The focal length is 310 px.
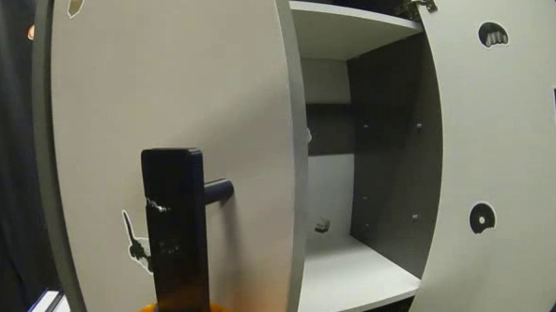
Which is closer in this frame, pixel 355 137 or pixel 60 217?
pixel 60 217

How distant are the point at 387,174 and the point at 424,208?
12.1 centimetres

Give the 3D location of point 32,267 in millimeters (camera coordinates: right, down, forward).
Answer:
(-671, 369, 570)

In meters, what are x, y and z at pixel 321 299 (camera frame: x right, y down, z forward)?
(0.082, 0.239, 0.402)

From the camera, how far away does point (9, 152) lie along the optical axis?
538 millimetres

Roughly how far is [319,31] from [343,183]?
14.69 inches

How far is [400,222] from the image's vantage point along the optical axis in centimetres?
49.8

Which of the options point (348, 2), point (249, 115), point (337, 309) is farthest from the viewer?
point (348, 2)

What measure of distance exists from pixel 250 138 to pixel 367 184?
1.757ft

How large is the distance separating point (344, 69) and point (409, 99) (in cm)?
21.9

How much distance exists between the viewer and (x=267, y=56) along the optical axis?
11.1 centimetres

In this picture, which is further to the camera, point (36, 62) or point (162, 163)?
point (36, 62)

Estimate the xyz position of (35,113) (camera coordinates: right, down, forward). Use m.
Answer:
(-0.233, -0.054, 0.218)

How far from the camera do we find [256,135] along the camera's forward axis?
119 mm

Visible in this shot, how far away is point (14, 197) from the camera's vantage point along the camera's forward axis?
0.548 meters

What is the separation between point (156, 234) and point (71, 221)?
0.197 metres

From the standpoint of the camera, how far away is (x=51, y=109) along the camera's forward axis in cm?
22.4

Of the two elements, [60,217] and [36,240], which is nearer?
[60,217]

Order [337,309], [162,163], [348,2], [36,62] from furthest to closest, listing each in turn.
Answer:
[348,2] > [337,309] > [36,62] > [162,163]

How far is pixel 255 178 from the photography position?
121 millimetres

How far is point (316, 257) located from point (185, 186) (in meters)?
0.531

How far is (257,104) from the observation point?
0.116 metres

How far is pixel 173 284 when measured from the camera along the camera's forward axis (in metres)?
0.099
